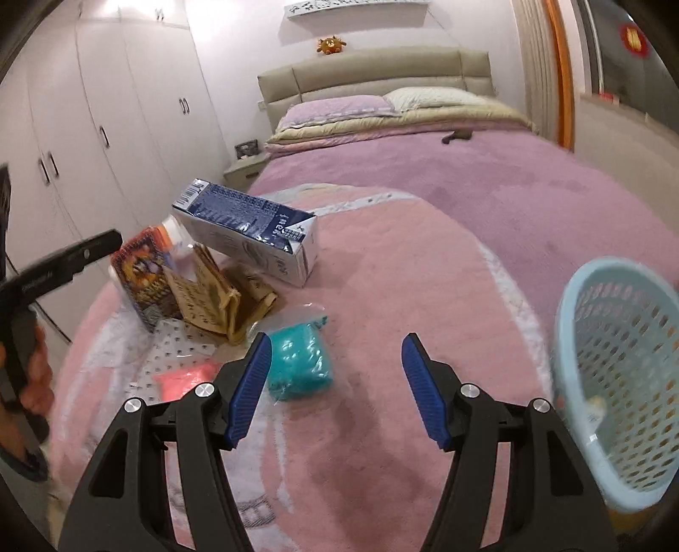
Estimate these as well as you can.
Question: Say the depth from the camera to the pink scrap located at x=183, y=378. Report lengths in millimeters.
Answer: The depth is 146 mm.

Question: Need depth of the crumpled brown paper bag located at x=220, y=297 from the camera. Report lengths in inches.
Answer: 6.8 in, roughly.

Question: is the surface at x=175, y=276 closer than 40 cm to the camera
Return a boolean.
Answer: true

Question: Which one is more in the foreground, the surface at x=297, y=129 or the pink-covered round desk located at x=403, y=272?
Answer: The pink-covered round desk located at x=403, y=272 is in front.

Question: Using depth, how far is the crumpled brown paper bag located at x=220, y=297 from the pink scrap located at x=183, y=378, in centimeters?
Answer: Close to 6.5 cm.

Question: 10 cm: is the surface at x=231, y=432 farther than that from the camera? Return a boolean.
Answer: false

